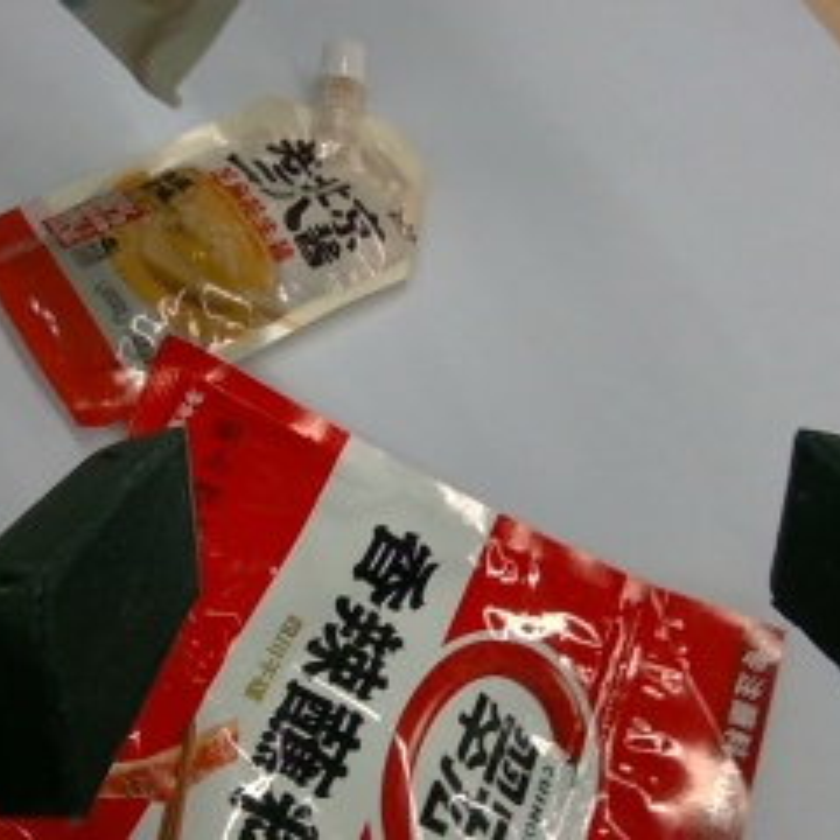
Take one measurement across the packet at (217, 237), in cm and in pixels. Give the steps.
Actual size ≈ 15.9 cm
Endpoints: (27, 337), (399, 144)
Size in the image = √((399 - 27)² + (337 - 144)²) = 419 px
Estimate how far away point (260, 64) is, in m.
0.32
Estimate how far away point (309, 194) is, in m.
0.28
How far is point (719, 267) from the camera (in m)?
0.33
